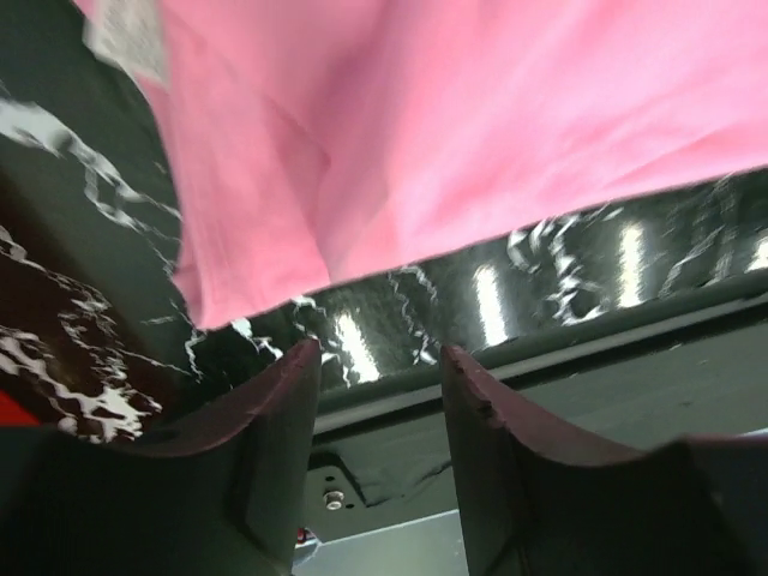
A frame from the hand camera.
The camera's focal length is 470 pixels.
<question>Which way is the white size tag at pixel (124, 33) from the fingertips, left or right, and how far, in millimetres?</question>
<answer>80 millimetres to the left</answer>
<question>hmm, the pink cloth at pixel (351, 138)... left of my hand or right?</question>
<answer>left</answer>
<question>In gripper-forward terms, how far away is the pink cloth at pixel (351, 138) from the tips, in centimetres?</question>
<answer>7.2 centimetres</answer>
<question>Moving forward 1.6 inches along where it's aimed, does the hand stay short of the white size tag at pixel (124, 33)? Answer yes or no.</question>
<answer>yes</answer>
